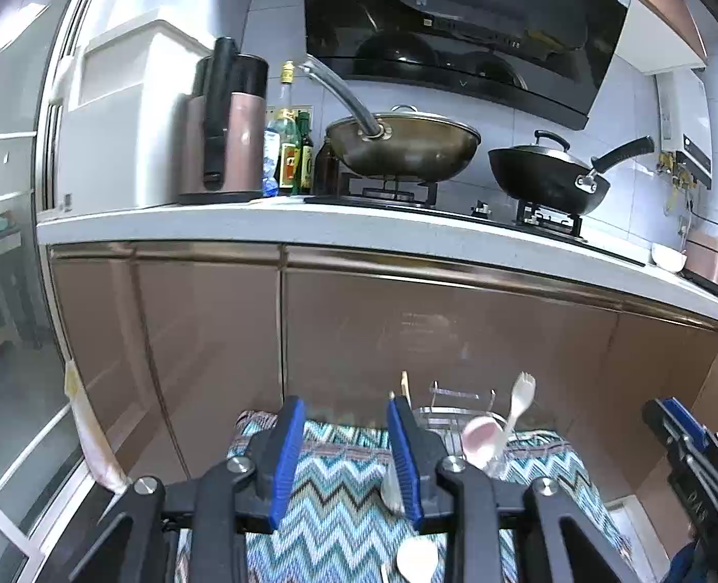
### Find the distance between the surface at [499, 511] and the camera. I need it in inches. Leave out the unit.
2.3

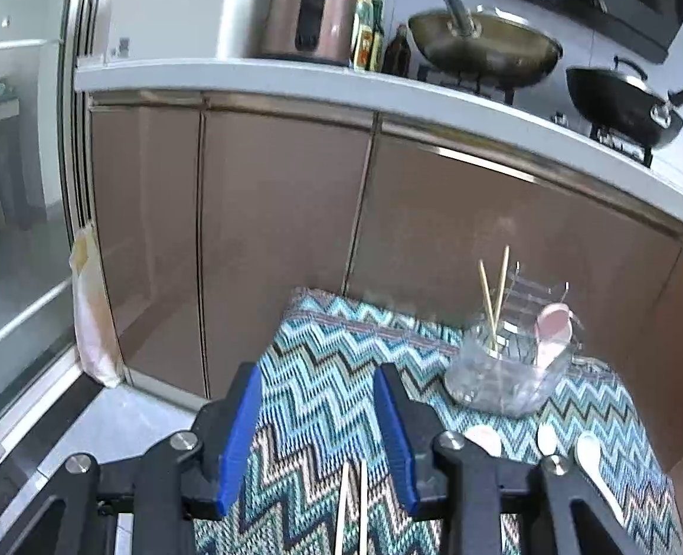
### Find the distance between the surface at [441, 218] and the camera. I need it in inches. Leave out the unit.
19.3

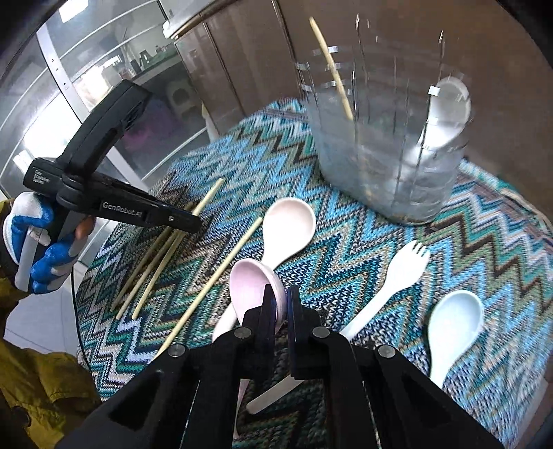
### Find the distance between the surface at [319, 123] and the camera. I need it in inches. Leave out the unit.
6.3

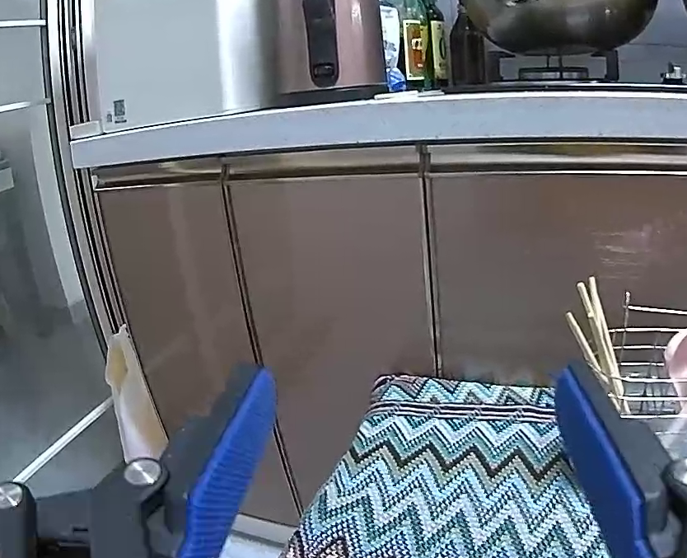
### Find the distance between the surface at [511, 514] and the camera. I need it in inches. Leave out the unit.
15.5

